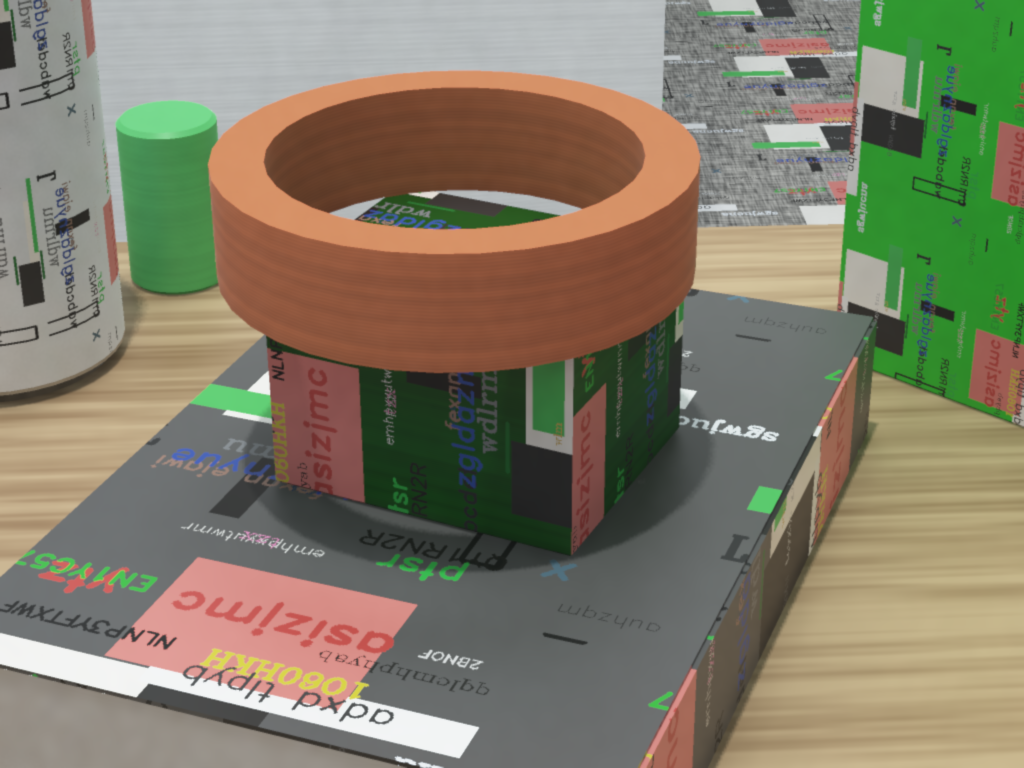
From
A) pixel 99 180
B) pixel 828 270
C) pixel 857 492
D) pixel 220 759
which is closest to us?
pixel 220 759

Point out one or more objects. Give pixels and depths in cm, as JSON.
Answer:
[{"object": "cylinder", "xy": [168, 195], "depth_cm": 57.9}]

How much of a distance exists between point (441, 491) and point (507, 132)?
0.084 metres

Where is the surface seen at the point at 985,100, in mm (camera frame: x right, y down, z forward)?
(114, -68, 497)

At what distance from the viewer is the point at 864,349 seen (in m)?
0.497

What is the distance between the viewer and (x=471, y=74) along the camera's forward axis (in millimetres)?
454

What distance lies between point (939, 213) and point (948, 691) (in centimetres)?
14.1

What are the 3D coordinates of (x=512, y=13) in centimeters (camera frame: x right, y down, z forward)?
(0.0, -29.2, 163.2)

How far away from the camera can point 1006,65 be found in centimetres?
49.0

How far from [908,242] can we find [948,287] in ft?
0.051

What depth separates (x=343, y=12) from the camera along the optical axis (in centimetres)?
162.4

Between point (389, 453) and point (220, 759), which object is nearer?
point (220, 759)

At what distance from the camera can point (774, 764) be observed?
1.331ft

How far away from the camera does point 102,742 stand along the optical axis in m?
0.384

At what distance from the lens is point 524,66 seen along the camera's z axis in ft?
5.423

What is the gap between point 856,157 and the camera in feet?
1.739

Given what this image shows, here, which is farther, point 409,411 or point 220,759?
point 409,411

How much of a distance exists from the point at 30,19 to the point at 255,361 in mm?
99
